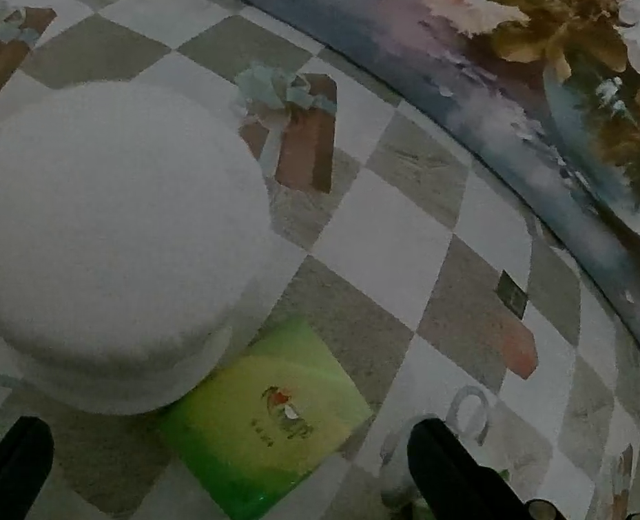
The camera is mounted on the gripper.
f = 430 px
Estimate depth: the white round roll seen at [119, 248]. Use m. 0.053
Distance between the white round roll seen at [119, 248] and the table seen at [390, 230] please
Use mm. 173
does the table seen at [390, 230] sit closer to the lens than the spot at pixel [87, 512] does nope
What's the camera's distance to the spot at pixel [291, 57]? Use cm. 24.6
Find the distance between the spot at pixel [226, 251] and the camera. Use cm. 6.0
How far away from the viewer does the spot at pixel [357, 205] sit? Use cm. 21.1
